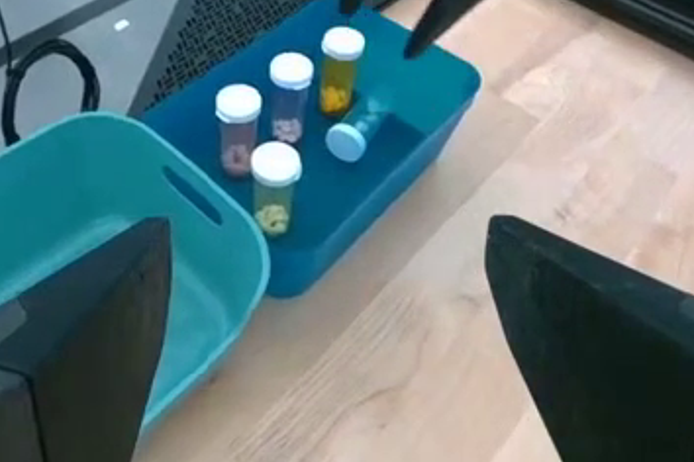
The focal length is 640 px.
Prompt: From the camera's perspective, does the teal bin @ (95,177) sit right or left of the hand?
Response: Left.

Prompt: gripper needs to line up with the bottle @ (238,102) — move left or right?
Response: Left.

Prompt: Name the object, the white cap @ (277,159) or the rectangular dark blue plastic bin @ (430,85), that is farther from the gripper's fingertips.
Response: The rectangular dark blue plastic bin.

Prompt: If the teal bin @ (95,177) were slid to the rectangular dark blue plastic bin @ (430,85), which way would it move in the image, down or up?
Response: Up.

